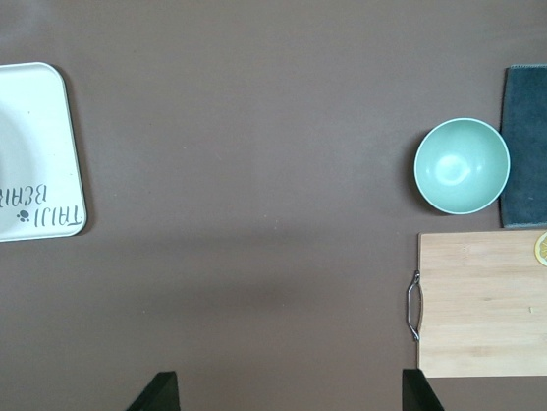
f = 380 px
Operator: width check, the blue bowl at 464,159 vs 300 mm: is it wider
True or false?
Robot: false
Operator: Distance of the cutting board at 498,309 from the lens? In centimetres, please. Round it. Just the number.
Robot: 60
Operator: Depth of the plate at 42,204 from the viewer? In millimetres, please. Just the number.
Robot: 604
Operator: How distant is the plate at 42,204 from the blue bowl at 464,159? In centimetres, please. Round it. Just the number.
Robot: 66
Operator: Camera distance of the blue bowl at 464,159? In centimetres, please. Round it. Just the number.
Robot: 57
